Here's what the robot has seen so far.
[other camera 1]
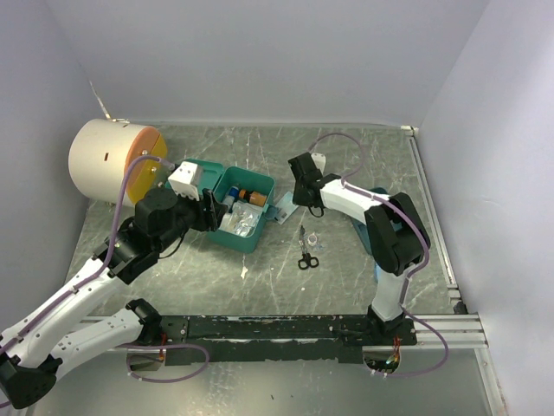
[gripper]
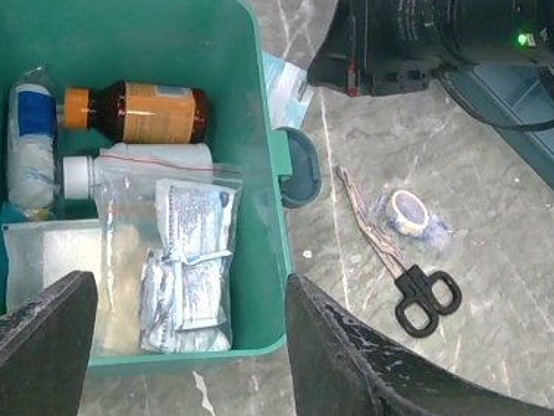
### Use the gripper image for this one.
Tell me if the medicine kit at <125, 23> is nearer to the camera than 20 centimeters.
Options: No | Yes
No

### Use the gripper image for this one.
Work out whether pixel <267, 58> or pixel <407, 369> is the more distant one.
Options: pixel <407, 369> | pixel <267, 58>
pixel <267, 58>

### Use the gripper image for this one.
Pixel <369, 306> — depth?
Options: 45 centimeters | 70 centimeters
45 centimeters

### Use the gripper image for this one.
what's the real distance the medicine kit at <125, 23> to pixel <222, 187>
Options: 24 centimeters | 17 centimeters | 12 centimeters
12 centimeters

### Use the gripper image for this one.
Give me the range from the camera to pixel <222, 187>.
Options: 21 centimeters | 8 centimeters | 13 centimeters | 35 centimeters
35 centimeters

